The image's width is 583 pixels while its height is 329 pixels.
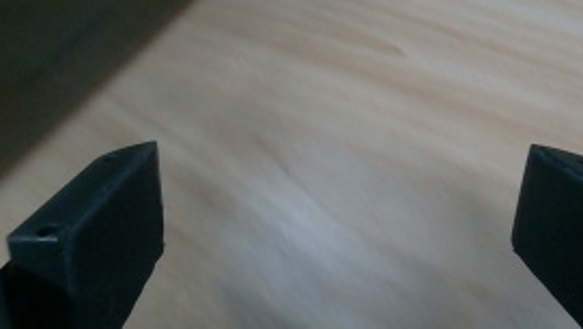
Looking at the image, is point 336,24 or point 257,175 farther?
point 336,24

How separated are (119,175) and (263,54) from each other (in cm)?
10.1

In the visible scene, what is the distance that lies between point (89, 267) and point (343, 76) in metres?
0.11

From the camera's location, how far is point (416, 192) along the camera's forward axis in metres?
0.14

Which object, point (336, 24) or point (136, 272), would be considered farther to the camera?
point (336, 24)

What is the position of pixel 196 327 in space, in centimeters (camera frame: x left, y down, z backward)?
(2.3, 4.0, -11.6)

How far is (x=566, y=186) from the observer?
83 mm

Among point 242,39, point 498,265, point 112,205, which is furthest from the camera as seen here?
point 242,39

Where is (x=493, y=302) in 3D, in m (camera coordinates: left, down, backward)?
(-0.050, 0.034, -0.117)

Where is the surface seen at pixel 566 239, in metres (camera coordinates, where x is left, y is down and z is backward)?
(-0.049, 0.013, -0.083)

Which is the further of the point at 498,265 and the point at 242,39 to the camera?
the point at 242,39

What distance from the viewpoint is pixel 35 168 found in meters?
0.14

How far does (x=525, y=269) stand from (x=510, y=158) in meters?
0.04

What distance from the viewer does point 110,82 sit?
164 millimetres

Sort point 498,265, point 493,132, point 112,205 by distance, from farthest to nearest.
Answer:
point 493,132 → point 498,265 → point 112,205

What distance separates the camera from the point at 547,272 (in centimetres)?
8.8

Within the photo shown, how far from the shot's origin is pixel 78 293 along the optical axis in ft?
0.21

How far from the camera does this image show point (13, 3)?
0.629 ft

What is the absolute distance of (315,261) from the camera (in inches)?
4.91

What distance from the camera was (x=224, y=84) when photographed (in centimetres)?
16.1

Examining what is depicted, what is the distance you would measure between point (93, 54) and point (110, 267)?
0.12 meters

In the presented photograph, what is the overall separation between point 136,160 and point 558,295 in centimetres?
8.1

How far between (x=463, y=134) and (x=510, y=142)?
14 millimetres
